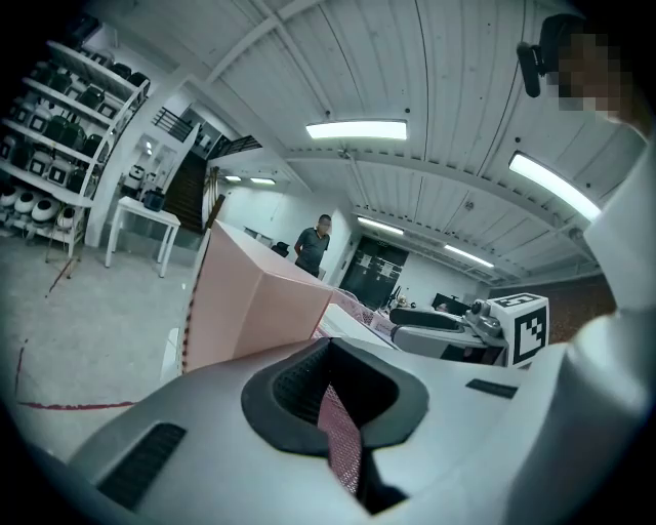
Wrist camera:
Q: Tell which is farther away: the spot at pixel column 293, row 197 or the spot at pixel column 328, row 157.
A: The farther one is the spot at pixel column 293, row 197.
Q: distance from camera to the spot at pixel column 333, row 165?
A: The spot at pixel column 333, row 165 sits about 8.9 ft away.
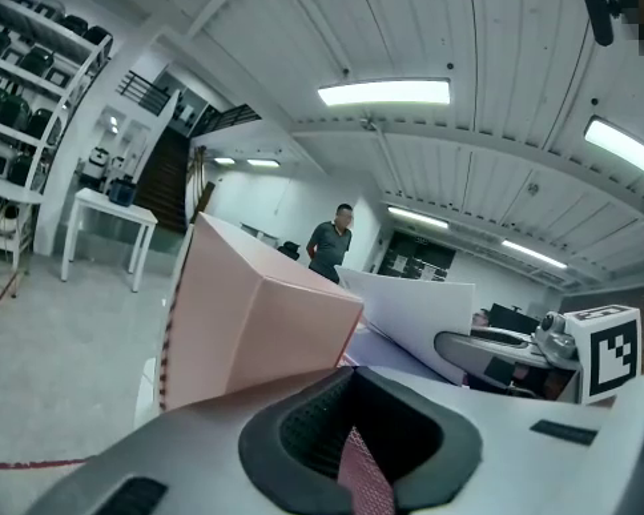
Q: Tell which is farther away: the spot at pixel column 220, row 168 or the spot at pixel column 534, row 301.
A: The farther one is the spot at pixel column 220, row 168.
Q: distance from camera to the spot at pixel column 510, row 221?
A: The spot at pixel column 510, row 221 sits about 8.0 ft away.
